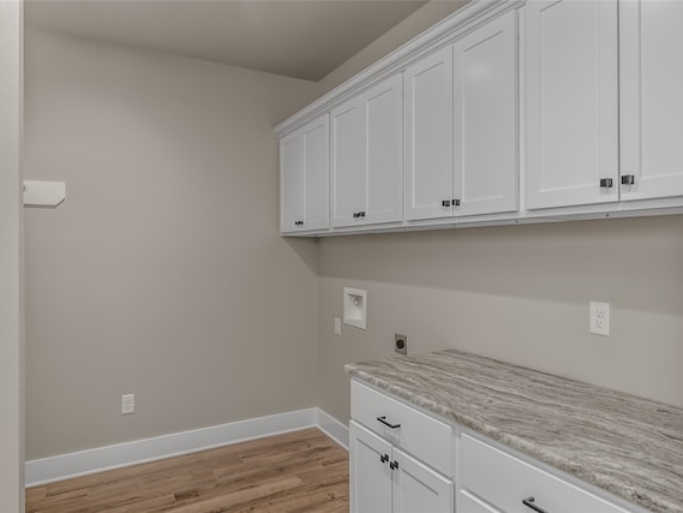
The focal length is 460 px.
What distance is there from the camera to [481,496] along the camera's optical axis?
1.33 metres

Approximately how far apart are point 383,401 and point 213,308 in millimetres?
1868

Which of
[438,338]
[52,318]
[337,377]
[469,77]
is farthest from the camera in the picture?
[337,377]

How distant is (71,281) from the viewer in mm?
2878

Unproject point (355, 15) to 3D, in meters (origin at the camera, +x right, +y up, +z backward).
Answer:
(0.08, 1.37, -2.62)

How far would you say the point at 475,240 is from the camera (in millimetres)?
2148

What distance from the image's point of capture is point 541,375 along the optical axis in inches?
70.1

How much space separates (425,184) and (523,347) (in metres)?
0.81

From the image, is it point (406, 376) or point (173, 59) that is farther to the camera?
point (173, 59)

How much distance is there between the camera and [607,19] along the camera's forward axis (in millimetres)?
1291

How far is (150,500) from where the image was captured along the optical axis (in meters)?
2.58

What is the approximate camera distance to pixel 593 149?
4.37ft

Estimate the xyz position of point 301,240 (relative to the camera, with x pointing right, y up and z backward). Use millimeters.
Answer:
(-307, 121, -3594)

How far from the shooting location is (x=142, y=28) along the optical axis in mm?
2773

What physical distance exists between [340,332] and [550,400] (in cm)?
200

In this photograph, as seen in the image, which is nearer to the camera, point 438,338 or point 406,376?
point 406,376

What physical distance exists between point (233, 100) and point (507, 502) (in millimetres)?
3027

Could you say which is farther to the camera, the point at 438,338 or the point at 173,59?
the point at 173,59

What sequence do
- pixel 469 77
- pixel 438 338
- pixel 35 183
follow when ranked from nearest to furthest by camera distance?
pixel 35 183 < pixel 469 77 < pixel 438 338

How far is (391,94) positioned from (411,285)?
3.37 feet

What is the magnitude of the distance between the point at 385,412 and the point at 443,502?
0.38 meters

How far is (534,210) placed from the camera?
1542 millimetres

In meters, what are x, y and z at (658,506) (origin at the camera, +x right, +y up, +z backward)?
(0.63, -0.49, -0.90)
